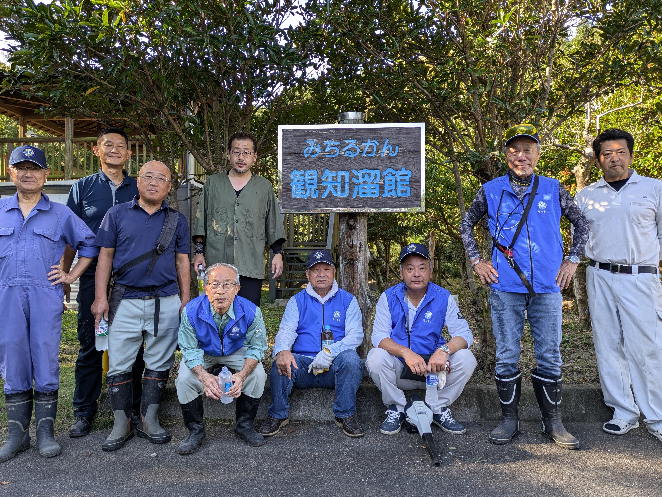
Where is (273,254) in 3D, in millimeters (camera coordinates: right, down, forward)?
(-473, 47, 4165)

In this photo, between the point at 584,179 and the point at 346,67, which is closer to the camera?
the point at 346,67

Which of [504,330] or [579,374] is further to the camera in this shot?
[579,374]

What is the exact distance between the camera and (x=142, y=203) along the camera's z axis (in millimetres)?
3666

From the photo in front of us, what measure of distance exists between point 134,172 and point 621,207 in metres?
9.45

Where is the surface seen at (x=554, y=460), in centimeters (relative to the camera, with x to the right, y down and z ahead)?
(140, 133, 320)

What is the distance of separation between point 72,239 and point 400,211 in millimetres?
2481

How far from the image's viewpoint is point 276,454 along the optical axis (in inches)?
132

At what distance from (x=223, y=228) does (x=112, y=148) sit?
105 cm

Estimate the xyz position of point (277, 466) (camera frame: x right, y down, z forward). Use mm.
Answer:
(-338, 1362, 3178)

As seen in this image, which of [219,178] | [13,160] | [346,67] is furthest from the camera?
[346,67]

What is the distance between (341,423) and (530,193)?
2.11 meters

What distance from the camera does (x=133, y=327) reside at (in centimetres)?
355

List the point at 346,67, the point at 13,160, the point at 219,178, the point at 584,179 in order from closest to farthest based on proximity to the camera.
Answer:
the point at 13,160 → the point at 219,178 → the point at 346,67 → the point at 584,179

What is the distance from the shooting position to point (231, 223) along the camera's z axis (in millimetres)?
4076

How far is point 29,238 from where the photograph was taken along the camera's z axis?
340cm

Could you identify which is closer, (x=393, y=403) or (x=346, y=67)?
(x=393, y=403)

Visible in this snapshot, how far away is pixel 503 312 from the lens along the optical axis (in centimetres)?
350

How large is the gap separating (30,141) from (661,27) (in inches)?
428

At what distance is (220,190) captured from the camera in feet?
13.5

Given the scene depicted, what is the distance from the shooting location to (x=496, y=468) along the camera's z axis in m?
3.11

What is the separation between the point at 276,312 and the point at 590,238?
577 centimetres

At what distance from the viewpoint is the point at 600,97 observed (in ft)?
22.8
